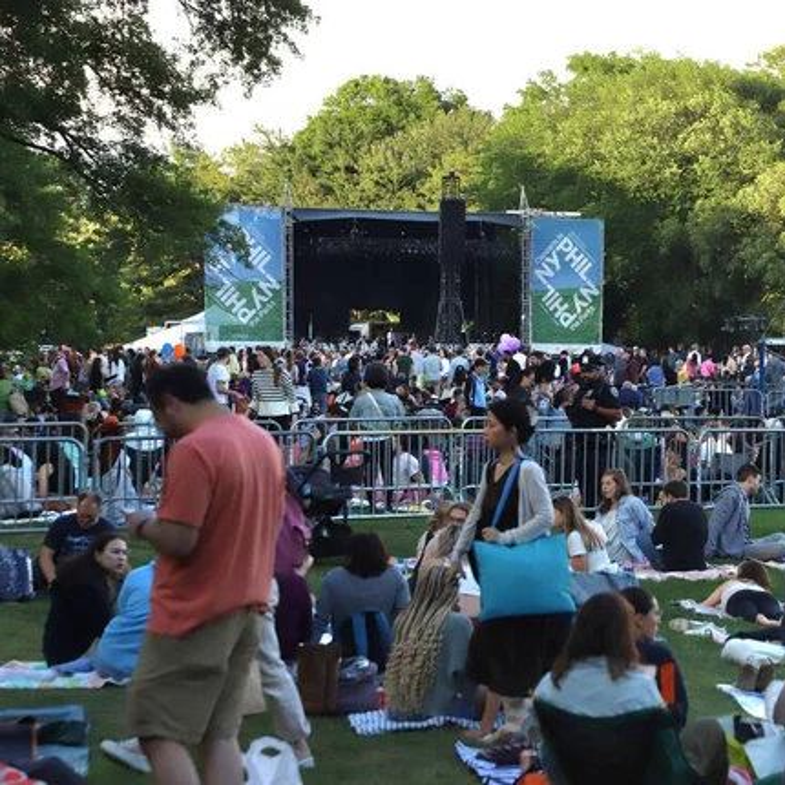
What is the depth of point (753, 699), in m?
8.805
